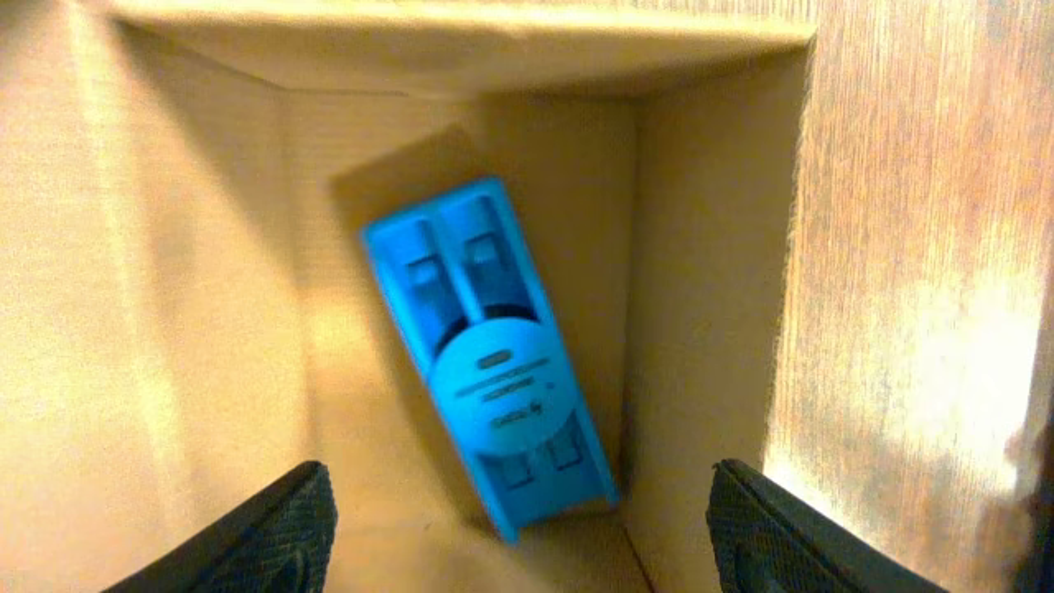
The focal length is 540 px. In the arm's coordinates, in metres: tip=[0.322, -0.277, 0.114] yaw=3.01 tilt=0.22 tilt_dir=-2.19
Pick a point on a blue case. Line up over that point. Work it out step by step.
Blue case: at (455, 272)
Where the gripper would land: (496, 322)
Gap right in the image ≈ -0.014 m
Gap up in the image ≈ 0.017 m
Image right, in the arm's axes = (cos(yaw), sin(yaw)) = (cos(3.01), sin(3.01)) = (-0.991, 0.131)
Image up, in the arm's axes = (-sin(yaw), cos(yaw)) = (-0.131, -0.991)
Move = gap right × image right + gap up × image up = -0.014 × (-0.991, 0.131) + 0.017 × (-0.131, -0.991) = (0.012, -0.019) m
Target = tip + move = (0.322, -0.277) + (0.012, -0.019) = (0.334, -0.296) m
Distance to move = √(0.012² + (-0.019)²) = 0.022 m
Lined up before the move (within 0.02 m)? 0.022 ≥ 0.02, so no
